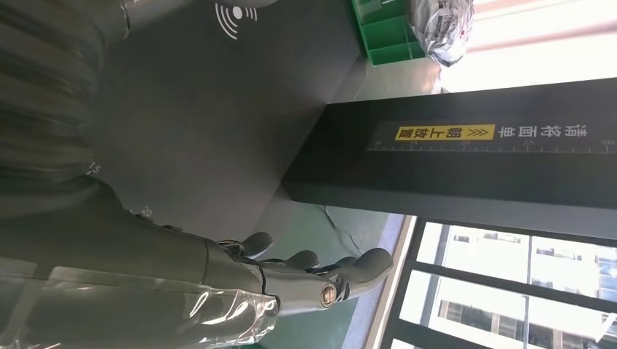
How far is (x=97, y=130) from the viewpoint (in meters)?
0.186

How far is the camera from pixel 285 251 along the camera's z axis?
36.9cm

